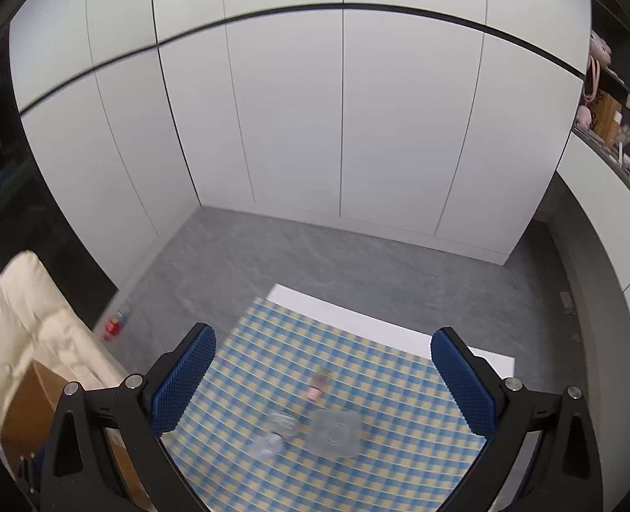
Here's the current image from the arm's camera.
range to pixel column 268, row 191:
1.27m
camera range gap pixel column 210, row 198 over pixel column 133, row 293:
0.37m
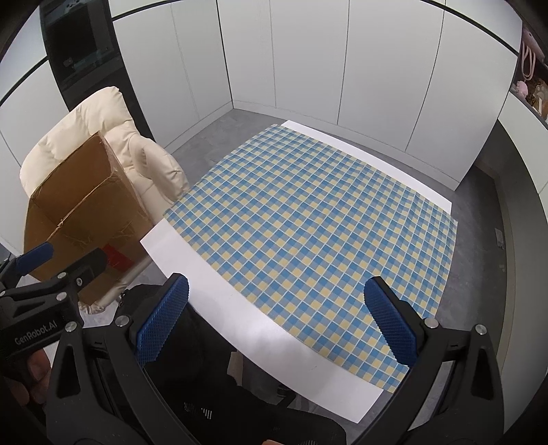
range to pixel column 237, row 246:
0.38m
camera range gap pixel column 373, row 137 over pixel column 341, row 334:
0.86m
